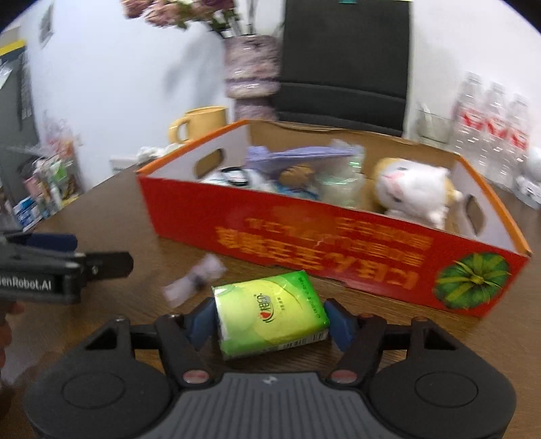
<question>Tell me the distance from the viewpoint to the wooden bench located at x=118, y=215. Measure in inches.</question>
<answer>11.3in</answer>
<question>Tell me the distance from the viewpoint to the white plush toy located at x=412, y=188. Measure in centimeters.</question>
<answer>18.3cm</answer>
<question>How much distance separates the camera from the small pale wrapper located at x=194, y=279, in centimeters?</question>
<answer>18.6cm</answer>
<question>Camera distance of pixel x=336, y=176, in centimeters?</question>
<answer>24.8cm</answer>
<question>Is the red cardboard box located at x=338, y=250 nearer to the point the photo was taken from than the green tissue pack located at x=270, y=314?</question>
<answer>no</answer>
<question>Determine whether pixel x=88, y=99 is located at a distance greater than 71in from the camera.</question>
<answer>no</answer>
